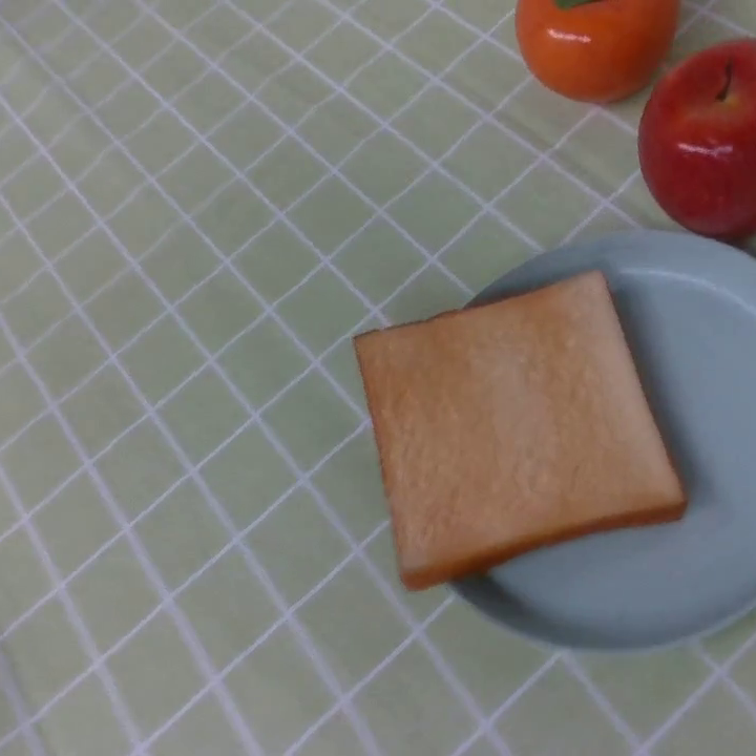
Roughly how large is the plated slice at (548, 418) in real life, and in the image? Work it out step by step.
Physical size ≈ 11.8 cm
Edge pixels: (380, 465), (643, 392)
Size in the image = sqrt((643 - 380)^2 + (465 - 392)^2) = 273 px
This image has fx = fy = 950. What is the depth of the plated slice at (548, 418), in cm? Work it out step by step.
Depth = focal length * physical size / size in the image = 950 * 11.8 / 273 = 41.1 cm
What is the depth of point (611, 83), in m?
0.49
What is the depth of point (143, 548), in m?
0.49
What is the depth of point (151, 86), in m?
0.68
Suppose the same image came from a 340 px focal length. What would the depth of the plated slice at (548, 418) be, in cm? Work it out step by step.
Depth = focal length * physical size / size in the image = 340 * 11.8 / 273 = 14.7 cm
